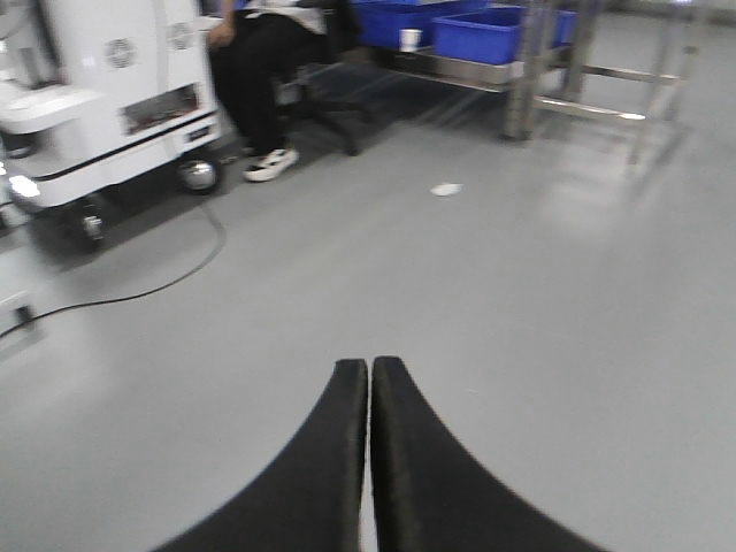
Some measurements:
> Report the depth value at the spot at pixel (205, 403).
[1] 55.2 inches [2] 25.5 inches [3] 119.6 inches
1
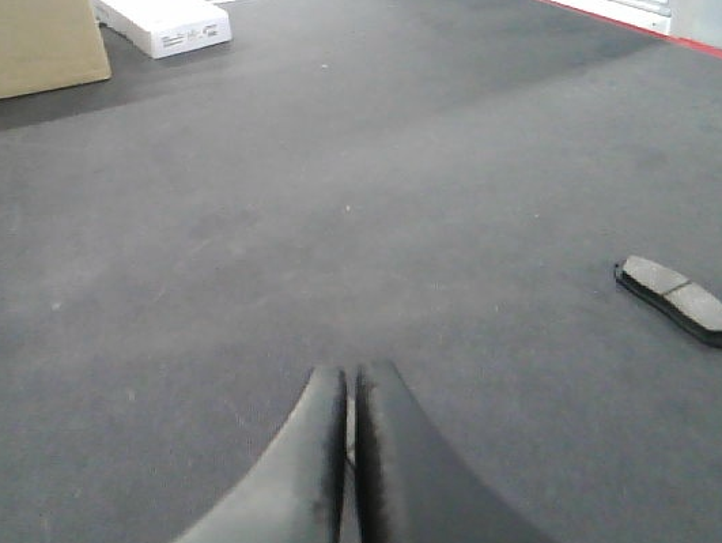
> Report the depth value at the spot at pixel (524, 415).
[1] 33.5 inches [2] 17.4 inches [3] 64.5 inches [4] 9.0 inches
2
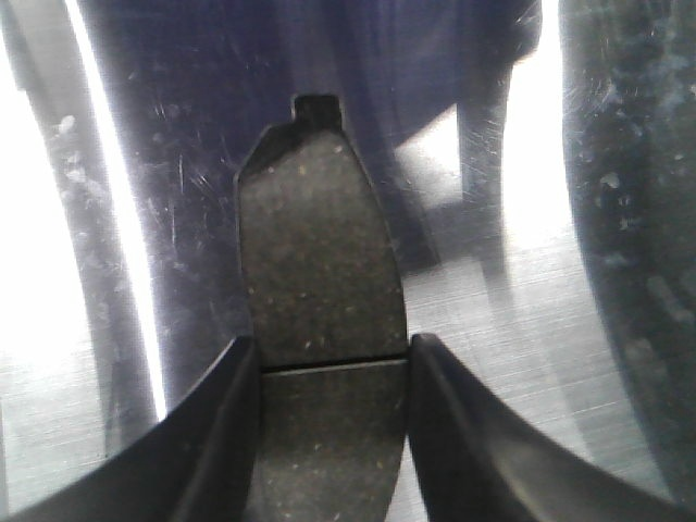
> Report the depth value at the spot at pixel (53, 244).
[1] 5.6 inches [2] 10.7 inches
2
